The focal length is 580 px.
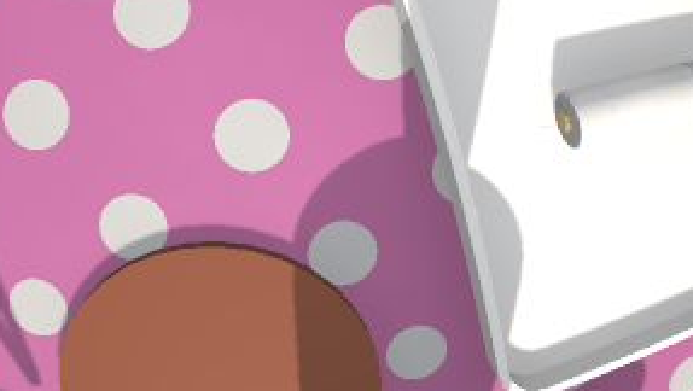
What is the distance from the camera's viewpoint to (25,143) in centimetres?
13.1

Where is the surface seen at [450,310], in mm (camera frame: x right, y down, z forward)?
(29, 31, 159)

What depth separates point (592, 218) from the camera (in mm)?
153

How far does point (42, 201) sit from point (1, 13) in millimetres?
50

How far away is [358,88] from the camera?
0.454 feet

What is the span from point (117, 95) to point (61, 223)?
3.7 centimetres

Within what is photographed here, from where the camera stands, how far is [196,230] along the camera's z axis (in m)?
0.143

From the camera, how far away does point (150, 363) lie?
0.148m

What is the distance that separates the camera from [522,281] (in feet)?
0.511

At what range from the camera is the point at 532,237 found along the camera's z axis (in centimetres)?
15.2

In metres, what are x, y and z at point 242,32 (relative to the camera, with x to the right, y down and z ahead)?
(-0.023, -0.038, 0.131)

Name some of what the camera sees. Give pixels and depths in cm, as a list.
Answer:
- coaster [220, 377]: 15.2 cm
- tray [546, 22]: 13.6 cm

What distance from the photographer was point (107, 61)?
128 millimetres
